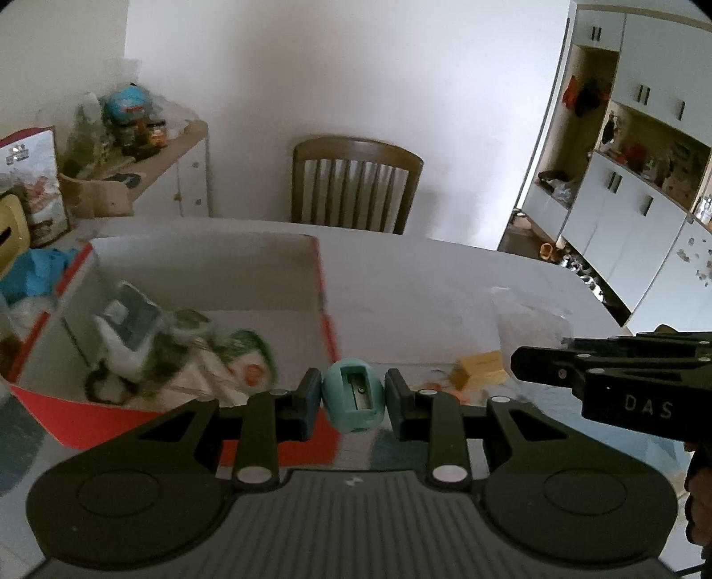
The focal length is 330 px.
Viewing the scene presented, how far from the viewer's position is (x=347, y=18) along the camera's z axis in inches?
31.08

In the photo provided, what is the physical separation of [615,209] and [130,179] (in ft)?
8.520

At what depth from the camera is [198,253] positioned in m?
0.336

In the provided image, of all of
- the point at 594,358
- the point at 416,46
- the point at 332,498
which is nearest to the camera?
the point at 332,498

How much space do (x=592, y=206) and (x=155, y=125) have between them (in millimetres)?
2632

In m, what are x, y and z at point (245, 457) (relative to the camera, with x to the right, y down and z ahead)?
(-0.024, 0.036, 0.066)

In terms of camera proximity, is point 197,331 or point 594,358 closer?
point 594,358

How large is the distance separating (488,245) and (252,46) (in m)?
1.267

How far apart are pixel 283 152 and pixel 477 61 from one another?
30.53 inches

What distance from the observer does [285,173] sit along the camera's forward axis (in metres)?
1.134

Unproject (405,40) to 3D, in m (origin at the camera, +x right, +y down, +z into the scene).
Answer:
(0.176, -0.846, 0.850)

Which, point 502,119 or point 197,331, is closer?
point 197,331

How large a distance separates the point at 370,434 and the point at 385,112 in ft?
3.472

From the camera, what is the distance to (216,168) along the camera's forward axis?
107.8 cm

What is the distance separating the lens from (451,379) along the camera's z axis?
1.186 feet

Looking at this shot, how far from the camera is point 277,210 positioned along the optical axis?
1223 mm

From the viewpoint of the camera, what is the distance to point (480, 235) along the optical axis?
4.563 ft

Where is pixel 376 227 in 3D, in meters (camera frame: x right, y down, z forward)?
(0.090, -0.260, 1.232)

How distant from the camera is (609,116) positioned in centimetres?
163.3

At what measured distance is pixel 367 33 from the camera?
2.725 feet

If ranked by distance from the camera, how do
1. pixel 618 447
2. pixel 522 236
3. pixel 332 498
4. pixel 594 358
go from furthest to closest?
pixel 522 236 > pixel 618 447 > pixel 594 358 > pixel 332 498

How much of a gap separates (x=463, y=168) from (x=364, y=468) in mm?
1197
